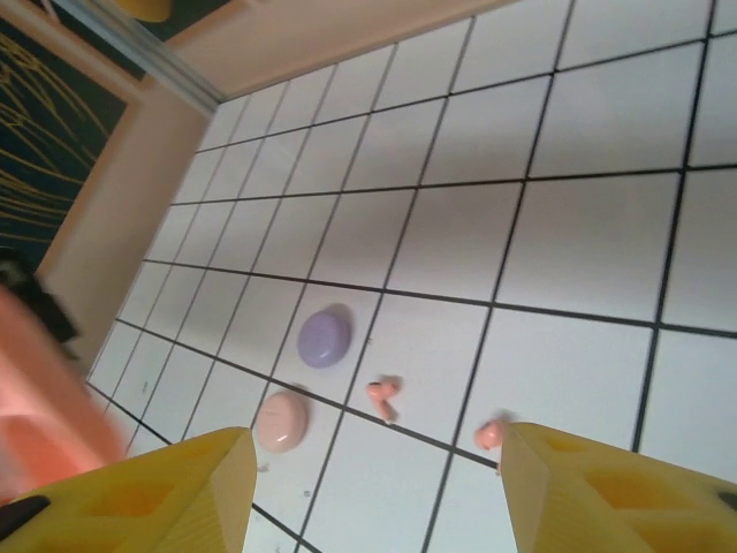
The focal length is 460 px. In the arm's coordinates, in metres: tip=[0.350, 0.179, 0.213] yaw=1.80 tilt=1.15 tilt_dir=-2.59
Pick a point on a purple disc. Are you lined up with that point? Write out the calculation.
Purple disc: at (324, 340)
Where the gripper would land if it went straight down: (608, 521)
Offset right in the picture ≈ -0.175 m
Offset up in the picture ≈ 0.144 m
Picture right, in the arm's axes = (cos(yaw), sin(yaw)) = (cos(1.80), sin(1.80)) = (-0.227, 0.974)
Picture up, in the arm's axes = (-sin(yaw), cos(yaw)) = (-0.974, -0.227)
Move = offset right * picture right + offset up * picture up = -0.175 * (-0.227, 0.974) + 0.144 * (-0.974, -0.227) = (-0.101, -0.203) m
Goal = tip + move = (0.350, 0.179) + (-0.101, -0.203) = (0.249, -0.024) m
Distance to move = sqrt((-0.101)^2 + (-0.203)^2) = 0.227 m
Lined up (within 0.02 m)? 0.227 >= 0.02, so no
